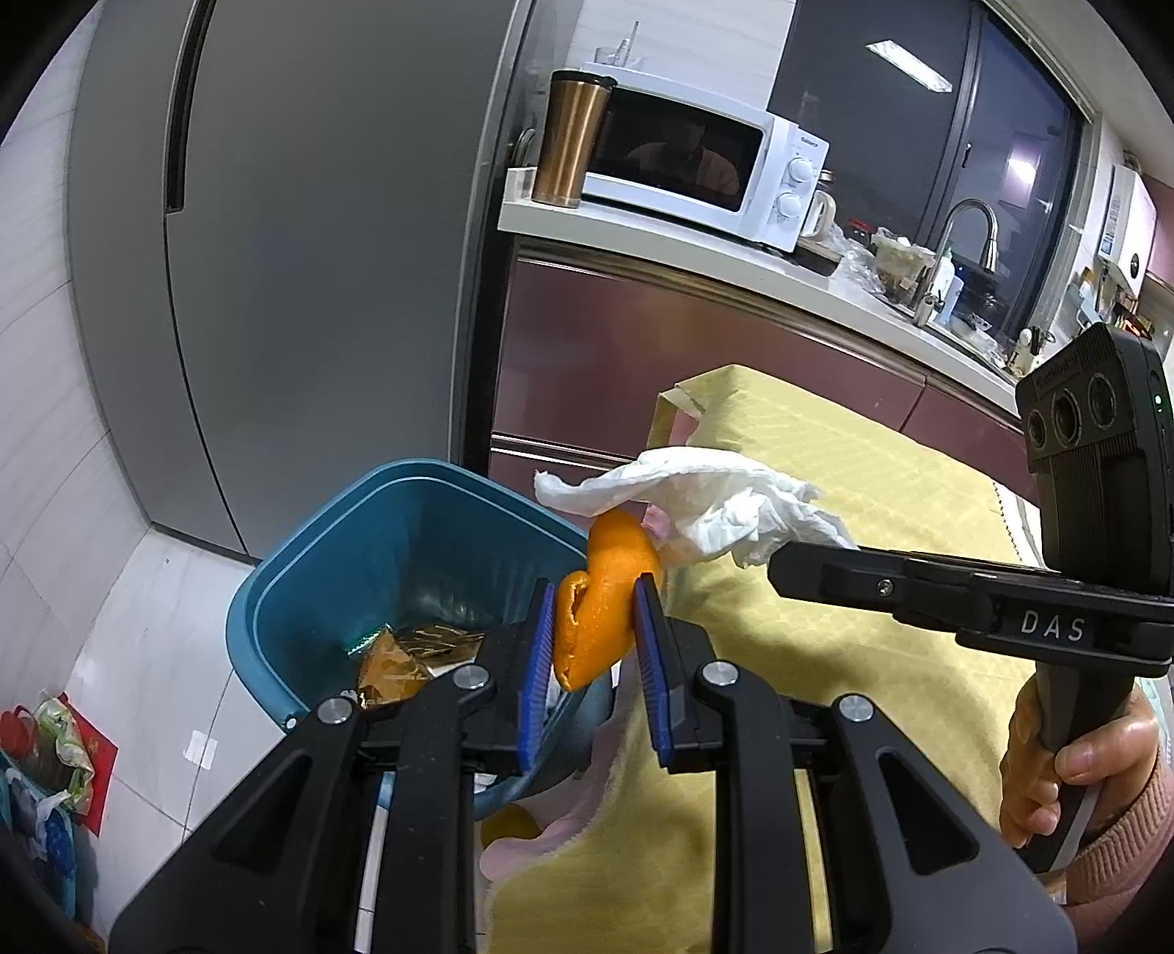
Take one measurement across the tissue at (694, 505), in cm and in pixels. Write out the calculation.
Physical size: about 3.8 cm
Edge pixels: (694, 564), (695, 447)
Apparent size = sqrt((695 - 694)^2 + (564 - 447)^2) = 117 px
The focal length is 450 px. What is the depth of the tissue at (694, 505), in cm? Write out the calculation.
Distance = focal length * physical size / apparent size = 450 * 3.8 / 117 = 14.6 cm
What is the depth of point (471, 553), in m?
0.332
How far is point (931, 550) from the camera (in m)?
0.273
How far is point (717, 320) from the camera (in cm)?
60.3
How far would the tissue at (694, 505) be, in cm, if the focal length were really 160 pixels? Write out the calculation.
Distance = focal length * physical size / apparent size = 160 * 3.8 / 117 = 5.2 cm
